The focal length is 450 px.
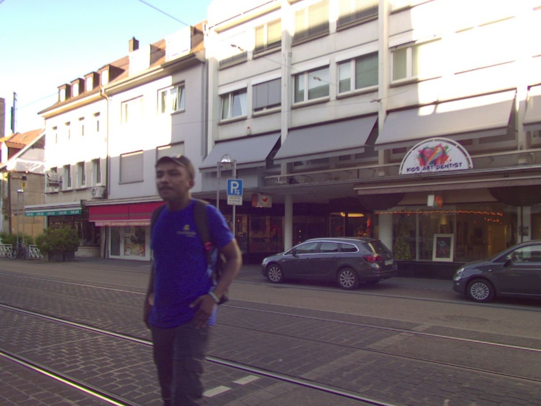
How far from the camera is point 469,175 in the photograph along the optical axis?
13.9 meters

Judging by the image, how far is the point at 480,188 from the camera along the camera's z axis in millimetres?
13716

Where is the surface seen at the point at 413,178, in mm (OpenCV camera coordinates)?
(4511, -729, 14605)

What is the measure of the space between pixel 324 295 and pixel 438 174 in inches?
206

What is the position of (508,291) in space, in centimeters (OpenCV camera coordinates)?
(547, 199, 1068)

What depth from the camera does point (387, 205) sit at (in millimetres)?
16582

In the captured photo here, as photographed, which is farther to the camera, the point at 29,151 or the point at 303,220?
the point at 29,151

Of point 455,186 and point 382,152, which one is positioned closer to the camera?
point 455,186

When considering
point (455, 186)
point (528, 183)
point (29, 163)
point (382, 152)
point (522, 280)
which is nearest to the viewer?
point (522, 280)

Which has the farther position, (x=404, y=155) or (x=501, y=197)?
(x=404, y=155)

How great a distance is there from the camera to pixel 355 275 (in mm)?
13047

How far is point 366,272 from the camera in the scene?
12922mm

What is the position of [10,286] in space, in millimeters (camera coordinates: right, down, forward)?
(-7588, 2364, 12382)

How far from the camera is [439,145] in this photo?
14.7m

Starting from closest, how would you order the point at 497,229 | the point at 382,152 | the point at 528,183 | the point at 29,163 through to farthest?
the point at 528,183 → the point at 382,152 → the point at 497,229 → the point at 29,163

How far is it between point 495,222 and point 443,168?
12877mm

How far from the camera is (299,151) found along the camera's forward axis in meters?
18.5

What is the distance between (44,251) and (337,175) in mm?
16892

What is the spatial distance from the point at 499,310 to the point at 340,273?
4518 mm

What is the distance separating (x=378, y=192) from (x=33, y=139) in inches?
1586

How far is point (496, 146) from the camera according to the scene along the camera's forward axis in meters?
15.3

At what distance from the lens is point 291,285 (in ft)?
48.6

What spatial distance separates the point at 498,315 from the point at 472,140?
26.1ft
